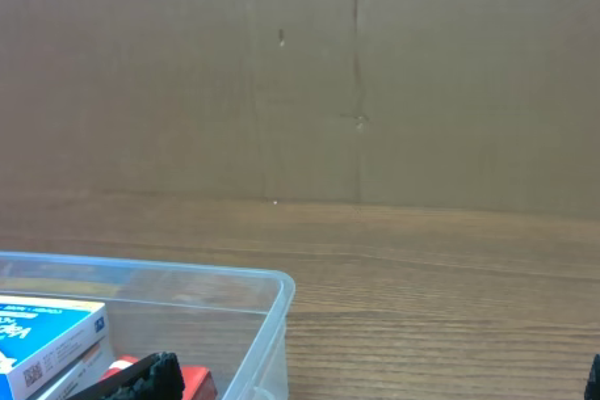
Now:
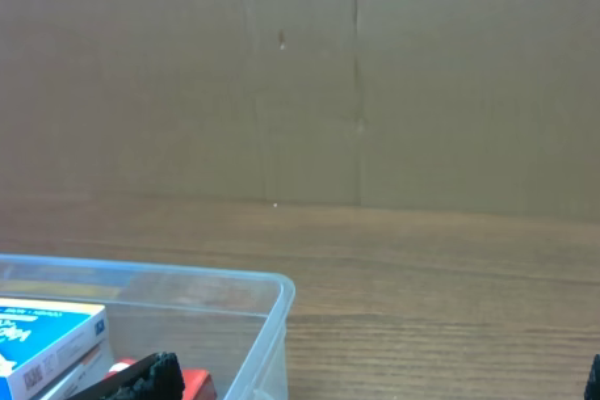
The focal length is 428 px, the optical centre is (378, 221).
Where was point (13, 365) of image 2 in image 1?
[13, 362]
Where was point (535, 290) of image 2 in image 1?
[535, 287]
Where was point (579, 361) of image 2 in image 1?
[580, 358]
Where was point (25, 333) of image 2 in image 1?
[25, 330]
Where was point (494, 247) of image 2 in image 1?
[494, 244]
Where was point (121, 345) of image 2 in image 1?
[121, 343]
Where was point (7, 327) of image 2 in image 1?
[7, 324]
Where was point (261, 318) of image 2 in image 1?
[262, 315]
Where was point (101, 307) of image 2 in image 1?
[101, 304]
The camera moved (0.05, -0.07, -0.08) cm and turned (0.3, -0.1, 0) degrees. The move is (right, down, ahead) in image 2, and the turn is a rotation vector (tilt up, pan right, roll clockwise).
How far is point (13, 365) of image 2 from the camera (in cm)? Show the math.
Same point in image 1: (13, 362)
Lens distortion: small
Without the rotation = (13, 362) rotated by (-0.3, 0.1, 0) degrees = (14, 364)
Shift in x = 14 − 13 = 1 px, too small to triangulate
Estimated depth ≈ 24.7 cm
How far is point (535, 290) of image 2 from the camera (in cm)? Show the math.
Same point in image 1: (535, 287)
Lens distortion: small
Without the rotation = (535, 287) rotated by (-0.3, 0.1, 0) degrees = (536, 289)
Shift in x = 536 − 535 = 1 px, too small to triangulate
Estimated depth ≈ 44.8 cm
